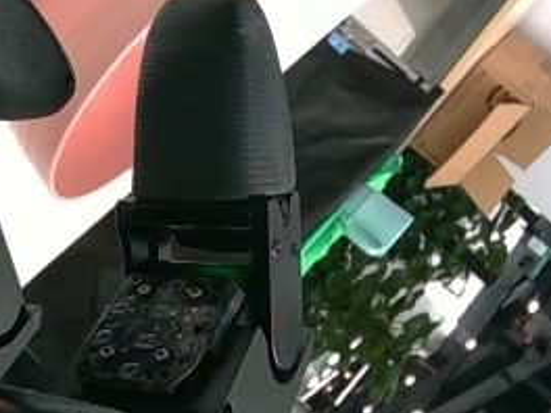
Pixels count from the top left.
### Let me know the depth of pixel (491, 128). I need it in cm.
234 cm or so.

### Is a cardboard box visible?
Yes.

